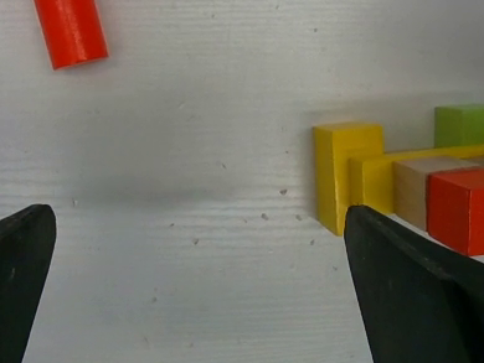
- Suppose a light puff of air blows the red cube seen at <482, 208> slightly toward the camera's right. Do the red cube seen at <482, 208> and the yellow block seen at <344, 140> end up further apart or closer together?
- further apart
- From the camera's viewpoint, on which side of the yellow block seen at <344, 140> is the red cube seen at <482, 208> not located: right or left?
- left
